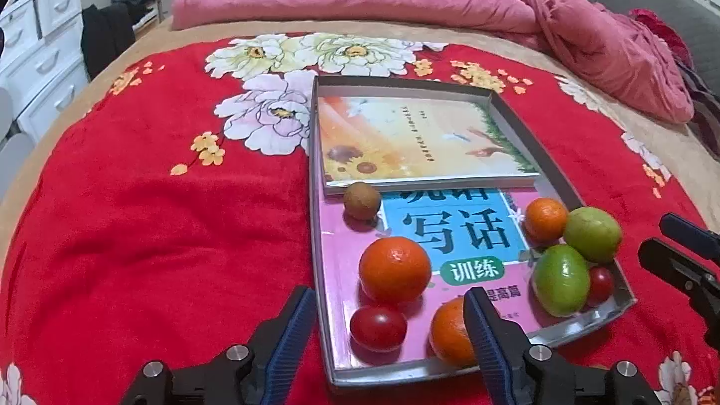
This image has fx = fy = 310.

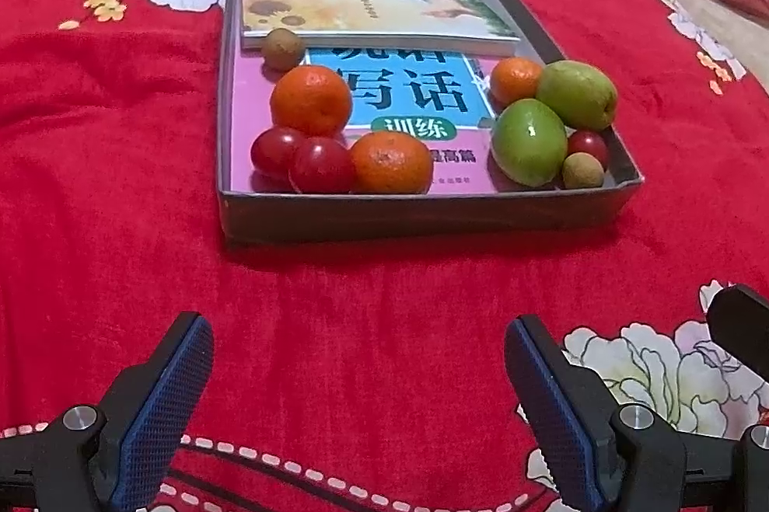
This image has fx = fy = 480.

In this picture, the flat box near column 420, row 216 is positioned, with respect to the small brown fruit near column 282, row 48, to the right.
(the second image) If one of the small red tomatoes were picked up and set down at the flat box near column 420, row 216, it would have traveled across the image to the right.
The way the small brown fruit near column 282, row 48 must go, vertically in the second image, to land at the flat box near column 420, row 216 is down.
